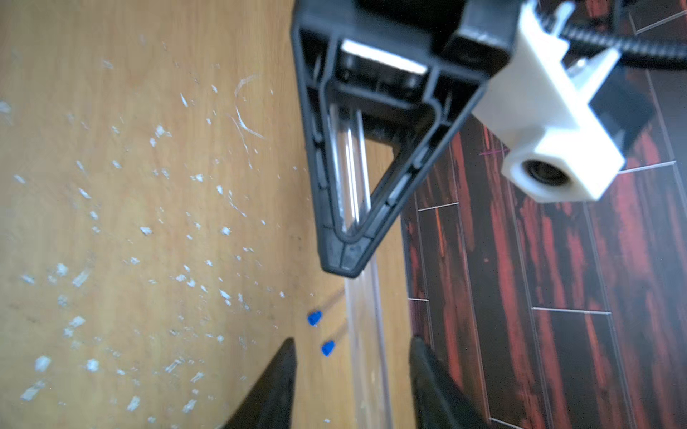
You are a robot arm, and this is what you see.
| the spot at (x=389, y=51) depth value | 8.1 cm |
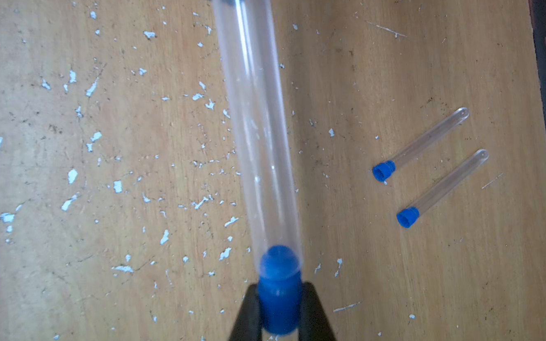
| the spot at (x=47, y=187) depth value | 19.2 cm |
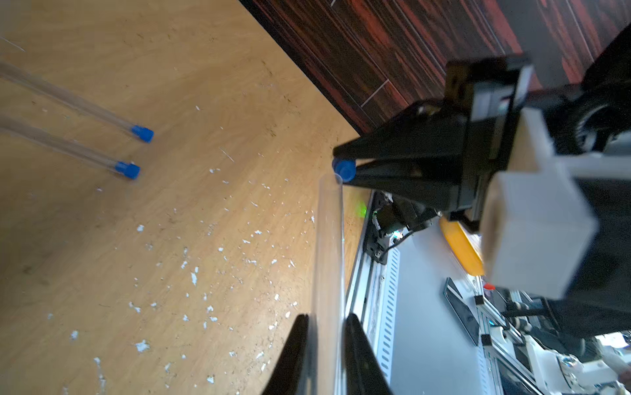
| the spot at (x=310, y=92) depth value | 62.9 cm |
